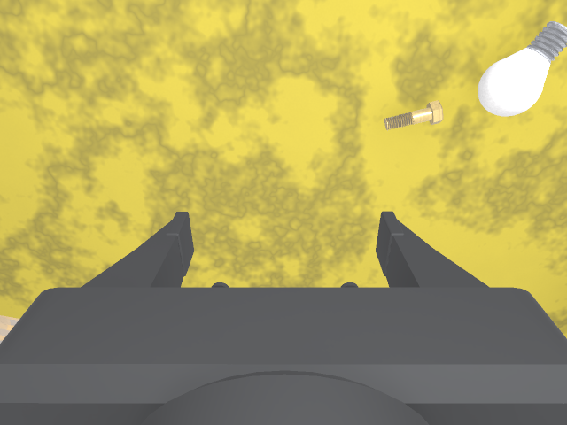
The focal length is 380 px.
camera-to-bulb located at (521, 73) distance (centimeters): 15.2
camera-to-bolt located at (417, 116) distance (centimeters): 17.4
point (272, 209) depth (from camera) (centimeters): 20.7
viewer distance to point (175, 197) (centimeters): 20.4
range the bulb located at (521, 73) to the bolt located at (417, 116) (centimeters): 4.2
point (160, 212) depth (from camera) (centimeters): 20.8
